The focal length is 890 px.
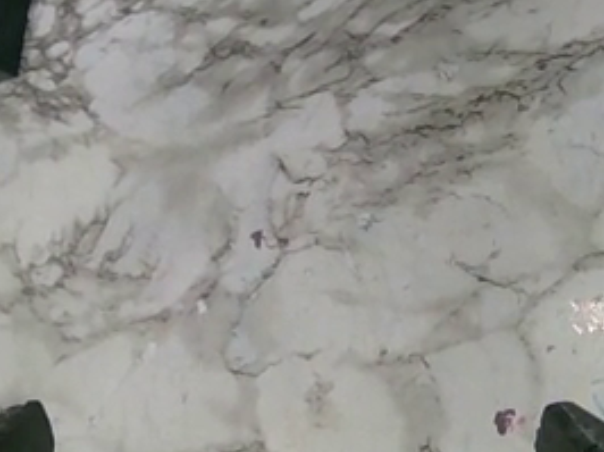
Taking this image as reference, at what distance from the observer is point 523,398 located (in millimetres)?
304

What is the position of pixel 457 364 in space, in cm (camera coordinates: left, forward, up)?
(-5.8, 32.6, -5.1)

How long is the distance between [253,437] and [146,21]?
0.819ft

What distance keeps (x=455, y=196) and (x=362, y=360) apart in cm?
7.5

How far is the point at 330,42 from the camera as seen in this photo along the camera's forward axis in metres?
0.409

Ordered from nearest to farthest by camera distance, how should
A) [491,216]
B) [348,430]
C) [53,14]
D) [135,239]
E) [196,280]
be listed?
[491,216], [348,430], [196,280], [135,239], [53,14]

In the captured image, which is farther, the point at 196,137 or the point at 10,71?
the point at 10,71

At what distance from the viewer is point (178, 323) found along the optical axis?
43.7cm

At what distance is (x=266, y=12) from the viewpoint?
44.3cm

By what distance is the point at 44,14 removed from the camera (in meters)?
0.593

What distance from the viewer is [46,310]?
0.519 m

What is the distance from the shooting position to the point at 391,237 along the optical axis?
0.360 metres

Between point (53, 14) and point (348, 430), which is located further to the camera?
point (53, 14)

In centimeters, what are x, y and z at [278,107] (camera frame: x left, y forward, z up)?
(1.1, 42.2, 5.4)

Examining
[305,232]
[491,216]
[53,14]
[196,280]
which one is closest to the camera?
[491,216]

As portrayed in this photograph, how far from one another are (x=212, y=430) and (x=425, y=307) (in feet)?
0.413

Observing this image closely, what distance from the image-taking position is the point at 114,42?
0.529m

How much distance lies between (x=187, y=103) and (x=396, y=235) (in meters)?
0.161

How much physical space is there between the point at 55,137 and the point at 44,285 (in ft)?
0.301

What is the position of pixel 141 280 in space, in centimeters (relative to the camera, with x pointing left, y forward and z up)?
(8.3, 46.3, -2.9)

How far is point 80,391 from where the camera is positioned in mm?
480

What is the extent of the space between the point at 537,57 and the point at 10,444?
0.258 metres

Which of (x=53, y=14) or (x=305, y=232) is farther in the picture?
(x=53, y=14)
